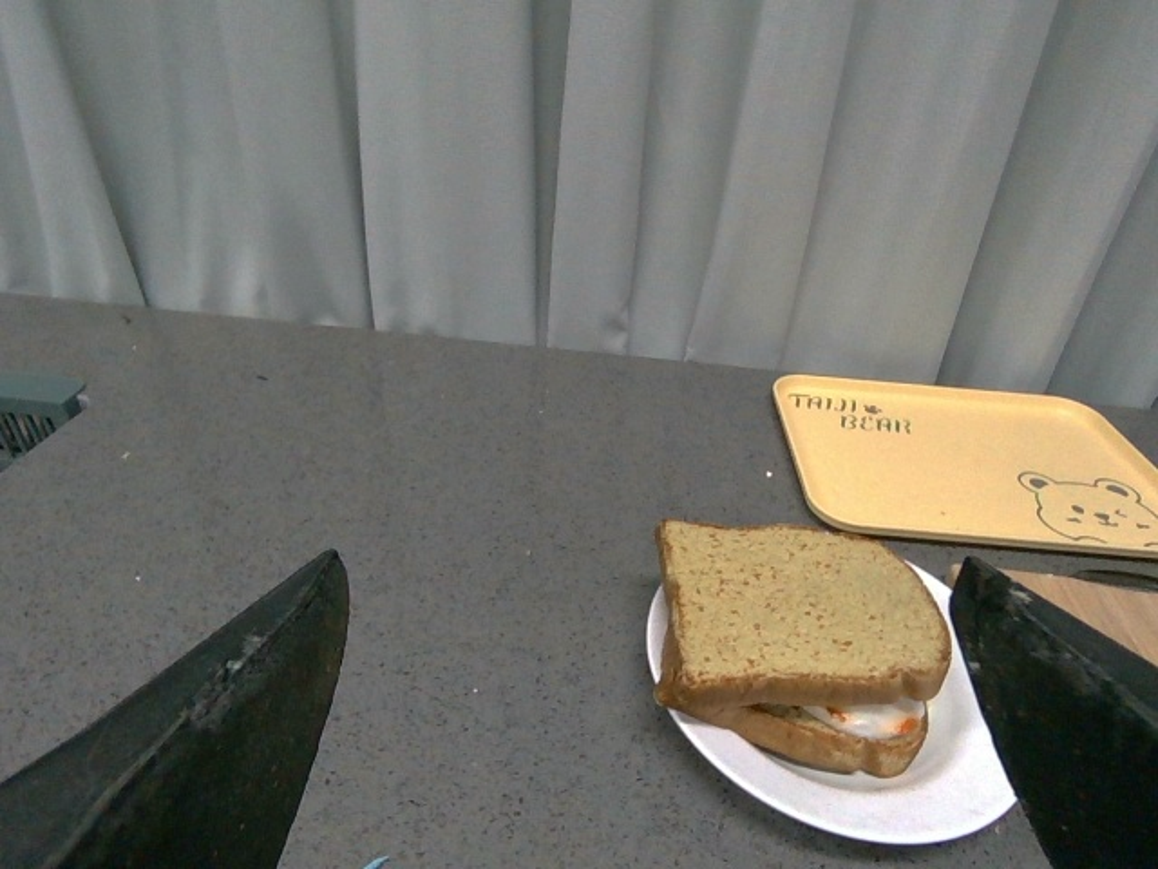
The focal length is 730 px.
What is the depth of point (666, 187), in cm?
65.4
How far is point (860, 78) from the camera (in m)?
0.586
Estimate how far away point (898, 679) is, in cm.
34.1
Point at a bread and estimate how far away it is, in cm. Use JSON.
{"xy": [789, 616], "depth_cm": 36.4}
